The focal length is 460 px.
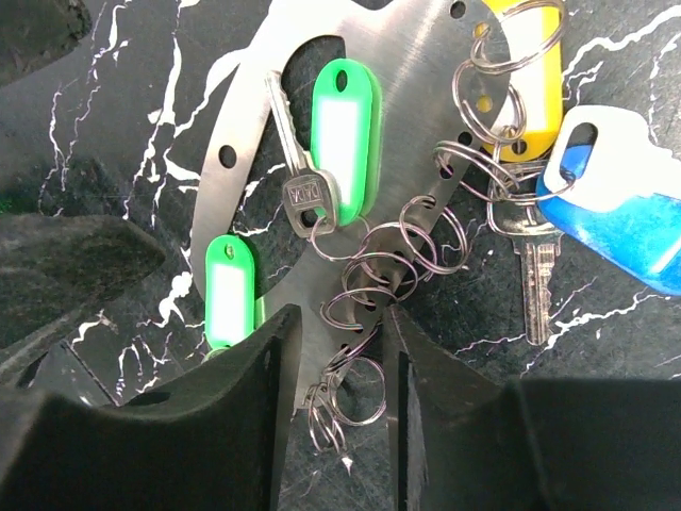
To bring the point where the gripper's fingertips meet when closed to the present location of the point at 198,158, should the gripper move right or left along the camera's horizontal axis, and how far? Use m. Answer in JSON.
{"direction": "left", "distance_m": 0.051}

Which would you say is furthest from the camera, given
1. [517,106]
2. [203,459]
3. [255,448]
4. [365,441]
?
[365,441]

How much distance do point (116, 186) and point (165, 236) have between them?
3.0 cm

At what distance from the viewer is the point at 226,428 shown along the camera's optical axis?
0.240ft

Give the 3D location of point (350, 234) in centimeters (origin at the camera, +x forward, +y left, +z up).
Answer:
(14.9, -0.3, 0.7)

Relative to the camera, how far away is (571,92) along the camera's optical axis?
0.368ft

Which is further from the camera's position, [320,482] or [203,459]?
[320,482]

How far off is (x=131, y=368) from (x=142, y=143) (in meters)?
0.109

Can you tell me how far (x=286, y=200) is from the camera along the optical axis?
15.3 centimetres

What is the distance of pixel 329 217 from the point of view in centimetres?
14.8

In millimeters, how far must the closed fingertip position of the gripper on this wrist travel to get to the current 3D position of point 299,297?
22

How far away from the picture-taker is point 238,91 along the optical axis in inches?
6.09

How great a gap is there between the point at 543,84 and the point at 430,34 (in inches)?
1.29

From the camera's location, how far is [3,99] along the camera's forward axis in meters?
0.211

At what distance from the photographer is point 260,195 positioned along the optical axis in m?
0.163

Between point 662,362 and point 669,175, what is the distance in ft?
0.167

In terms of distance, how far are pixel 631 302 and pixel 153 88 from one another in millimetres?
171

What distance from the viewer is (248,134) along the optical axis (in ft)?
0.517

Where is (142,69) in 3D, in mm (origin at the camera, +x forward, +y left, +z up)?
(171, 72, 68)

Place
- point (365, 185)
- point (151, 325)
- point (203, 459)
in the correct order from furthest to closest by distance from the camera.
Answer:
point (151, 325) → point (365, 185) → point (203, 459)

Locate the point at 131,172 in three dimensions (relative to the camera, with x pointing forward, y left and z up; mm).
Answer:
(188, 83, 33)

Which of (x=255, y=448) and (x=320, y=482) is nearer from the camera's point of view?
(x=255, y=448)

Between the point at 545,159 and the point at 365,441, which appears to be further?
the point at 365,441

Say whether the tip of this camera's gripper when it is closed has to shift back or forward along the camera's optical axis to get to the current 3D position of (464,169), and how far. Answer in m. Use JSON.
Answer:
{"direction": "back", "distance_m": 0.022}

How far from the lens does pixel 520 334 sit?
0.441 ft

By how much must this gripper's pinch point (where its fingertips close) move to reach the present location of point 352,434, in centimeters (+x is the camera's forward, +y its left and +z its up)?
(2.4, -0.5, -4.9)

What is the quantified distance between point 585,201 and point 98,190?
0.185m
